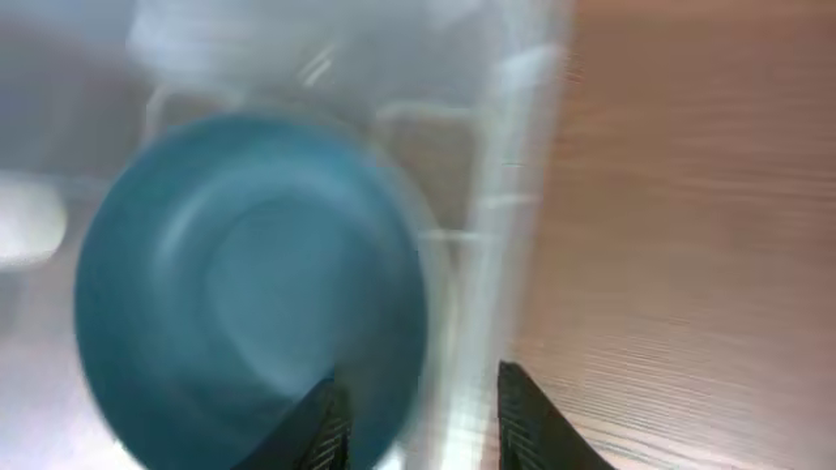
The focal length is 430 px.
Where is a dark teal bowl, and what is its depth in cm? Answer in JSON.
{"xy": [251, 286], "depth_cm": 26.0}
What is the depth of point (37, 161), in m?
0.325
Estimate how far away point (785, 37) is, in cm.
22.3
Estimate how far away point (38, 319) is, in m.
0.328
